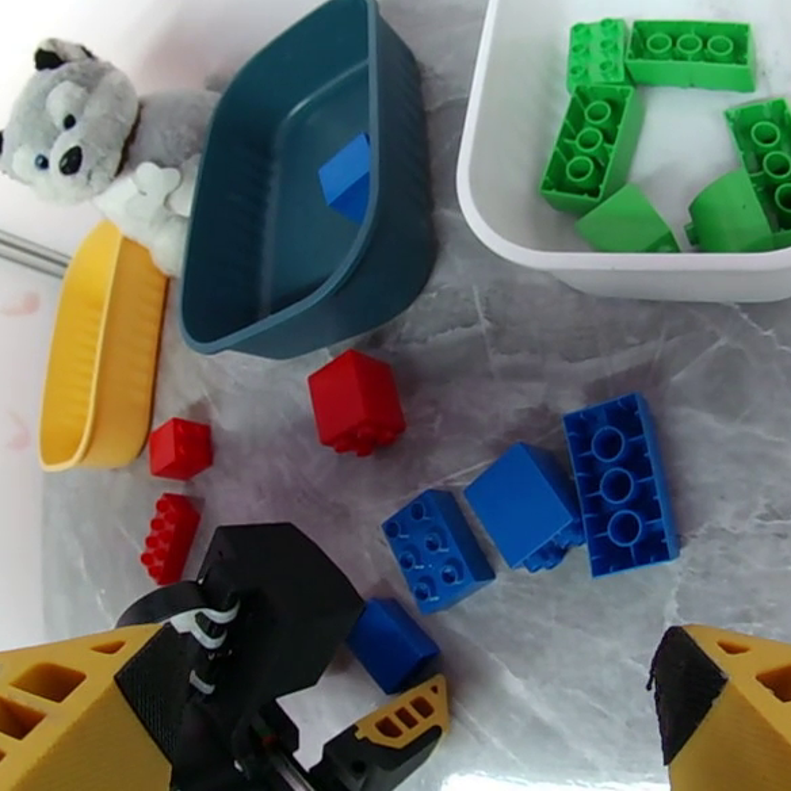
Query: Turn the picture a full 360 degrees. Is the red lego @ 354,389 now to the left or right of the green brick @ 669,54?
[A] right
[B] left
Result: B
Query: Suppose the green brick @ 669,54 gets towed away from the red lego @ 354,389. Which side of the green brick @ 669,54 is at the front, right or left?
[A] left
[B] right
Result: B
